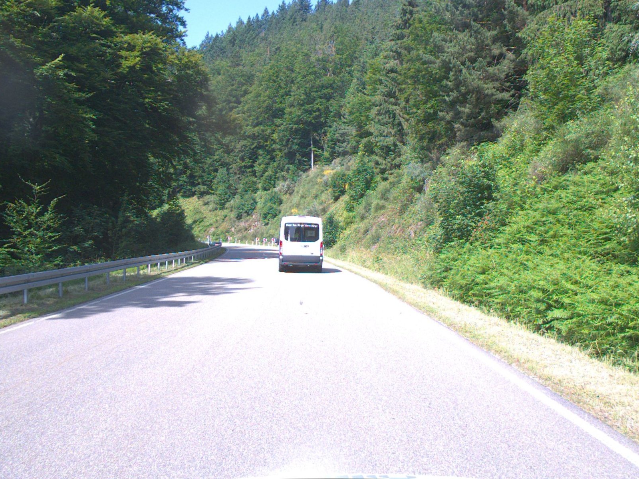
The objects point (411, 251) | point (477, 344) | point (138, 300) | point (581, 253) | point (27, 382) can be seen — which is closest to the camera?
point (27, 382)

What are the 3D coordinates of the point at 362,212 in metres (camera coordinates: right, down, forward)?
(4.02, -2.44, 60.48)

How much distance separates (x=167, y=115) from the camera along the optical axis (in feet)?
158

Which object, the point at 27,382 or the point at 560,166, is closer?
the point at 27,382

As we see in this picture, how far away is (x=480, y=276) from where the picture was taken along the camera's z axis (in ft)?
58.1

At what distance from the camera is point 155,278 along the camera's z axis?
2386cm

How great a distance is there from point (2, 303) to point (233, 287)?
7.40 metres

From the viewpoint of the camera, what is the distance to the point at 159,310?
1387 centimetres

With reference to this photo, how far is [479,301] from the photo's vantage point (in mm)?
16761

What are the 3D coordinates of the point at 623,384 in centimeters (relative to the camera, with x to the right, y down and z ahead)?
(327, 149, 687)

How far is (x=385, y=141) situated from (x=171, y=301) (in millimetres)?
53407

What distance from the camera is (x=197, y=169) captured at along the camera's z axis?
1901 inches

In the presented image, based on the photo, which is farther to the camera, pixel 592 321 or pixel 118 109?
pixel 118 109

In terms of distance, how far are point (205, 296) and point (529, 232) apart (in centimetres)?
925

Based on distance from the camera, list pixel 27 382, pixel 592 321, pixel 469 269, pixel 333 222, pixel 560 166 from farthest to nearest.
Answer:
pixel 333 222 > pixel 560 166 > pixel 469 269 > pixel 592 321 > pixel 27 382

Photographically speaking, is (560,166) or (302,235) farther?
(302,235)

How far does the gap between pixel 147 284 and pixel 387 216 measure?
117 ft

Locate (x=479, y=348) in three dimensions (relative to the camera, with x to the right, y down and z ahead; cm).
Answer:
(231, 150, 929)

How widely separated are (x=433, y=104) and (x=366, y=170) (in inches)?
941

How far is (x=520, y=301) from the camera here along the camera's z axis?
1453cm

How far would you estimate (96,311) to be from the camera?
543 inches

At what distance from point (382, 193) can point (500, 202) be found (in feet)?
145

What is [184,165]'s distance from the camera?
159 ft
